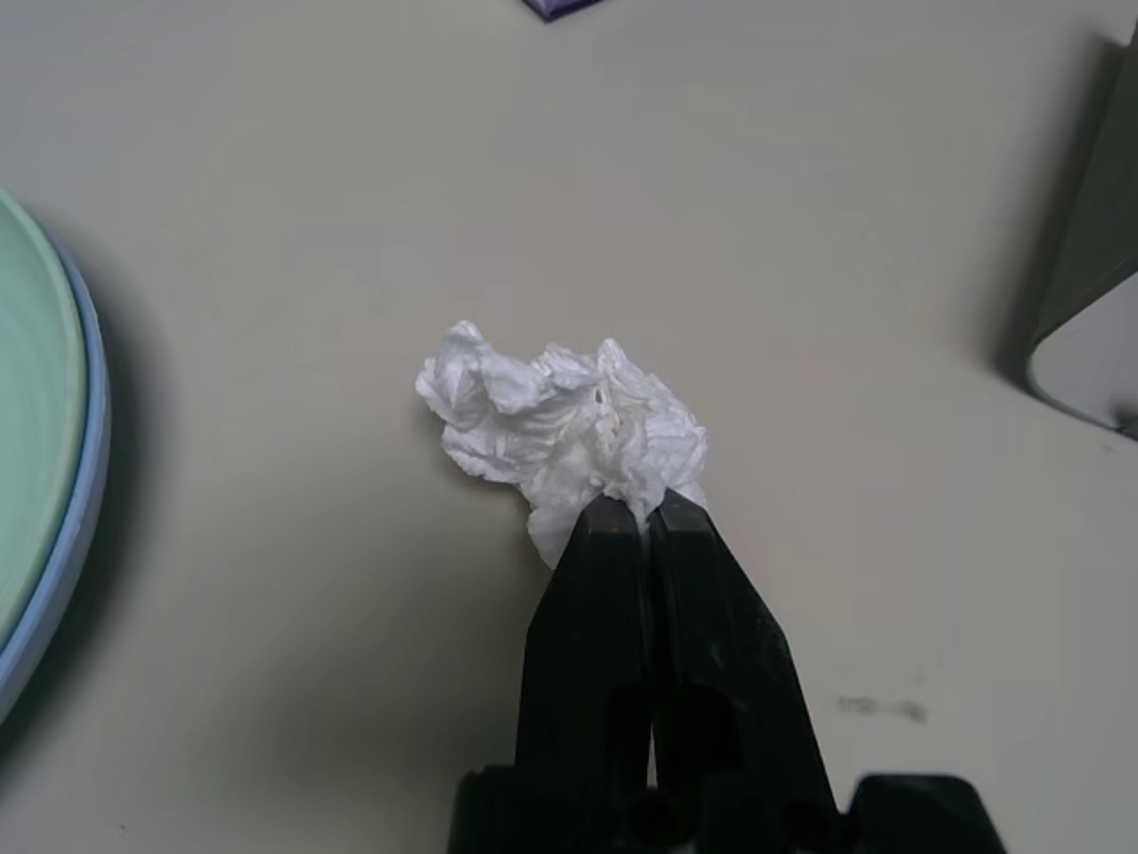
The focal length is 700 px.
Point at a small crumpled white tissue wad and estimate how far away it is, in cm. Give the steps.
Position in the image: (566, 427)
Endpoints: (505, 483), (635, 364)
Span in the image = sqrt((635 - 505)**2 + (483 - 364)**2) = 176 px
Real span ~ 3.2 cm
Distance = focal length * real span / span in the image = 700 * 3.2 / 176 = 12.7 cm
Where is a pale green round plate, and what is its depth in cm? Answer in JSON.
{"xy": [27, 401], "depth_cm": 14.1}
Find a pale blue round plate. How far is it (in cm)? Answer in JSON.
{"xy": [80, 481], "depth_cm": 12.5}
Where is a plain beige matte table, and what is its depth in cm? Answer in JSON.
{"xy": [320, 534], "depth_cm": 14.7}
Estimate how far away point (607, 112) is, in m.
0.207
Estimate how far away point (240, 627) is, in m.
0.138
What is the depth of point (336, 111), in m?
0.208
